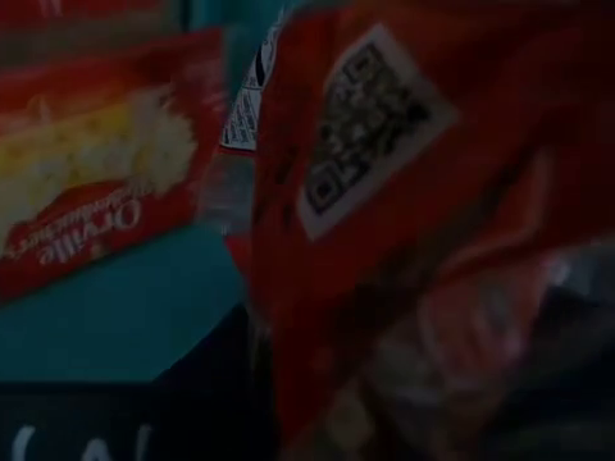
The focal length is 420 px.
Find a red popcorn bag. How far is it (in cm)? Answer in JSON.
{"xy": [26, 168], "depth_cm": 16.4}
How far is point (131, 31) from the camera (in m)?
0.173
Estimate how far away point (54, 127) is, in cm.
16.3
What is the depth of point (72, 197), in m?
0.183
